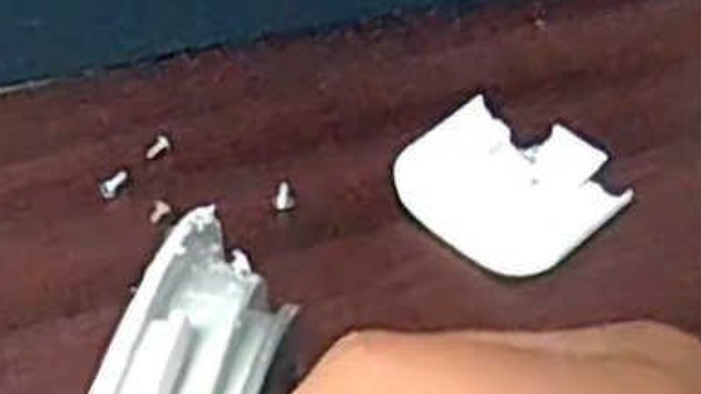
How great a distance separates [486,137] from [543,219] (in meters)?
0.048

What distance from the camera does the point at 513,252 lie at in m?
0.486

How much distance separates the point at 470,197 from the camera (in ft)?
1.663

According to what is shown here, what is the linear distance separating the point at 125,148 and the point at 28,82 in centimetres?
6.4

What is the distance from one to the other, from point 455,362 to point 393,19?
16.97 inches

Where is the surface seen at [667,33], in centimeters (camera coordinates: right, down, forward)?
(15.3, -7.9, 63.8)

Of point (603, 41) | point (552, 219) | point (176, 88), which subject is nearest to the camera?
point (552, 219)

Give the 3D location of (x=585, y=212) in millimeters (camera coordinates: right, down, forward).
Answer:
(89, 6, 500)

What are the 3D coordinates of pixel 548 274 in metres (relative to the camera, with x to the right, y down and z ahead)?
(0.072, 0.028, 0.485)

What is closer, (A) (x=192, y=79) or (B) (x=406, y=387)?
(B) (x=406, y=387)

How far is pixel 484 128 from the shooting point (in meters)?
0.533

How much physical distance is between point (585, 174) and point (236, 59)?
0.161 meters

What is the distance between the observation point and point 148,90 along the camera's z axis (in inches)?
21.97

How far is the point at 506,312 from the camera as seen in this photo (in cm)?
48.3

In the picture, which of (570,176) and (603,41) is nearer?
(570,176)

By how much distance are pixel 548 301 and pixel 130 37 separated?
0.719ft

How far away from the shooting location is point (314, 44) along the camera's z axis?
0.591 meters

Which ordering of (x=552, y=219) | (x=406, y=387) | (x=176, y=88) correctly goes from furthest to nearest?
(x=176, y=88), (x=552, y=219), (x=406, y=387)

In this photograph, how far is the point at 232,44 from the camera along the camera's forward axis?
1.945 ft

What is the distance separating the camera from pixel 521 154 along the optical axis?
533mm

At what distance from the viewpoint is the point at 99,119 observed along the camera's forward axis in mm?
540

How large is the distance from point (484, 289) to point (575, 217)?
0.045m
